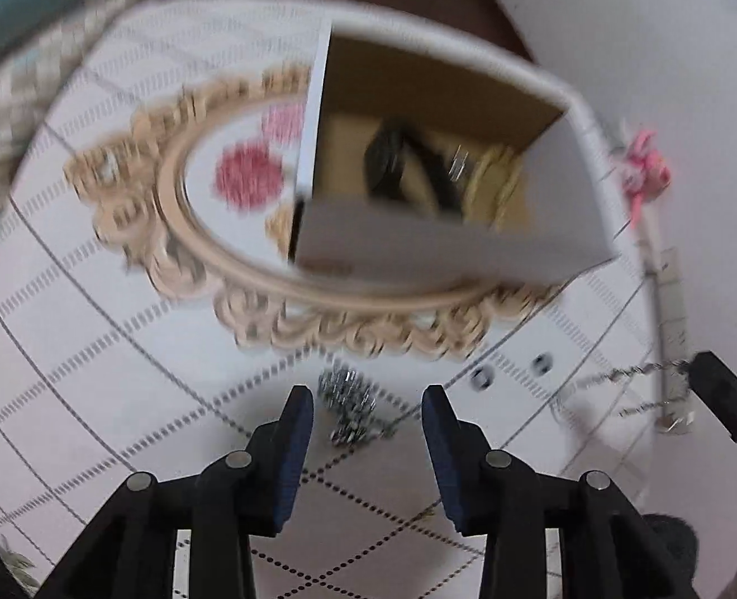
For pixel [416, 27] and the white cardboard box at [452, 244], which is farther from the camera?

I think pixel [416, 27].

Distance of the white patterned tablecloth at [82, 345] from the lens (centimetres)?

I'd estimate 13.7 cm.

How far back from the lens is pixel [440, 61] (centimetres)?

Depth: 16.8 cm.

How far is pixel [236, 371] from where the picture was taken (centimetres)?

Estimated at 16.0 cm.

